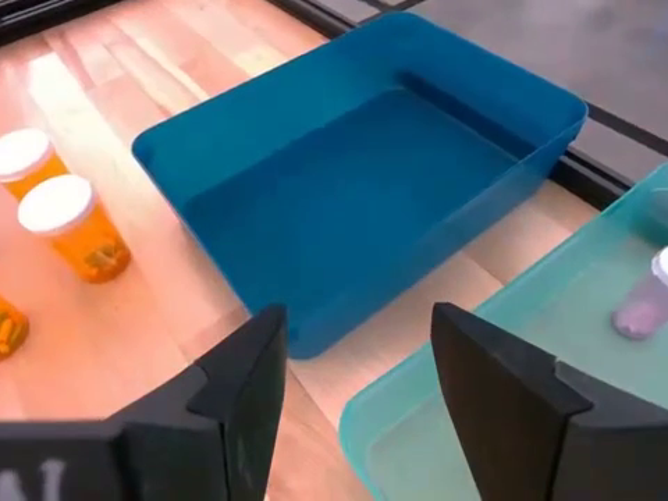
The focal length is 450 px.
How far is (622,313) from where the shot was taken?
10.53 inches

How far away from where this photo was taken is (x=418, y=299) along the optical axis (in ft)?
0.961

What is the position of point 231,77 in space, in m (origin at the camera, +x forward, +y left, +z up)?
(0.458, 0.104, 0.176)

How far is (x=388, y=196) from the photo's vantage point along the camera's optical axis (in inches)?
13.60

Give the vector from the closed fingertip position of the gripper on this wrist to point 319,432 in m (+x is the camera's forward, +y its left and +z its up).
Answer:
(0.138, 0.016, -0.081)

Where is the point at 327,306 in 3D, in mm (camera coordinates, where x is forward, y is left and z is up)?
(223, 3, -28)

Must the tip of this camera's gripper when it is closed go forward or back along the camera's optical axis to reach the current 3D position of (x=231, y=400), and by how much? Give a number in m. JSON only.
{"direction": "back", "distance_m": 0.047}

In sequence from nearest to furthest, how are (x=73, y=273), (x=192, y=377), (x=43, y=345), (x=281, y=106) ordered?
(x=192, y=377) → (x=43, y=345) → (x=73, y=273) → (x=281, y=106)

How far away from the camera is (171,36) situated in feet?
1.693

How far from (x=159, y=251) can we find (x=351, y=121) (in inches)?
7.71

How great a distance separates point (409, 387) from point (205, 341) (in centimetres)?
13.1

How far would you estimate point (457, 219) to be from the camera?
0.258m

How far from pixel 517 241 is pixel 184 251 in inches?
9.27

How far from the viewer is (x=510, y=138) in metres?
0.356

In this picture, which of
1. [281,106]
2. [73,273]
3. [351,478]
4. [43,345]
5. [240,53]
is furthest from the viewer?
[240,53]

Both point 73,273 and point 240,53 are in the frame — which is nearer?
point 73,273

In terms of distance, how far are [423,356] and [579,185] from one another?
20.9 cm

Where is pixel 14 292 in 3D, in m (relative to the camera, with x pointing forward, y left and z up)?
(0.314, 0.227, -0.030)

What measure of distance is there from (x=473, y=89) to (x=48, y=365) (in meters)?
0.363

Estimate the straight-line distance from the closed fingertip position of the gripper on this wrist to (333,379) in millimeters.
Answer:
166

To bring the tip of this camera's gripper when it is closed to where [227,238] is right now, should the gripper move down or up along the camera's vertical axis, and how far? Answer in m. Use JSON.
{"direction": "up", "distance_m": 0.027}

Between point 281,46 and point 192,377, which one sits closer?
point 192,377

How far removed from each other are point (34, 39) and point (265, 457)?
0.641 m

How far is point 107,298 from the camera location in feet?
1.008

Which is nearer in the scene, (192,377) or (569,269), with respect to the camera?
(192,377)

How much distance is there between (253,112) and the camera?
0.348m

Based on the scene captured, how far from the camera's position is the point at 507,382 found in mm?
74
